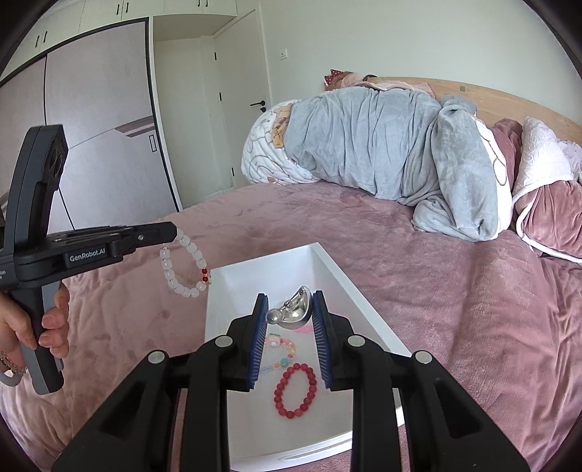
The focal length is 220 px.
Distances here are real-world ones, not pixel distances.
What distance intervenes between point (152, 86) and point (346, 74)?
144.7 cm

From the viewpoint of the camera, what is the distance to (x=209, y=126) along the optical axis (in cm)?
220.8

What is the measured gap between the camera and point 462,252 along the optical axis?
1.326ft

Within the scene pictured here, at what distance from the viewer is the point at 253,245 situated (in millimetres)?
571

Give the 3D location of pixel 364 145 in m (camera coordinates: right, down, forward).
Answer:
(0.254, -0.333, 0.689)

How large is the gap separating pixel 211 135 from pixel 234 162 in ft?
1.45

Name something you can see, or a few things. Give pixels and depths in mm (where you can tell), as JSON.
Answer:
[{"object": "tray", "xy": [343, 292], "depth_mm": 263}, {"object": "white bracelet", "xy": [184, 267]}]

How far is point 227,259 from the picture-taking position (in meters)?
0.52

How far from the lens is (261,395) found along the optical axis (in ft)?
0.78

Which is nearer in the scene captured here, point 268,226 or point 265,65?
point 268,226

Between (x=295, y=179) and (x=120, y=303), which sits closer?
(x=120, y=303)

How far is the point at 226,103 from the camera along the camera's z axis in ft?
6.81

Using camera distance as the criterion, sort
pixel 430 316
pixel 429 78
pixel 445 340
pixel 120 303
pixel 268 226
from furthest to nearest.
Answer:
pixel 429 78, pixel 268 226, pixel 120 303, pixel 430 316, pixel 445 340

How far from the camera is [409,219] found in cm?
60.4

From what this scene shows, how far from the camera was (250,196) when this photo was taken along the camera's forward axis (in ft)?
2.69

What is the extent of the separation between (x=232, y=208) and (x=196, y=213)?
0.420 feet

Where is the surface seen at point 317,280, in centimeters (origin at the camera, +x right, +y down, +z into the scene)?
(4.6, 6.6, 37.9)

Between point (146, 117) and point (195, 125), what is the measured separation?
0.87 metres
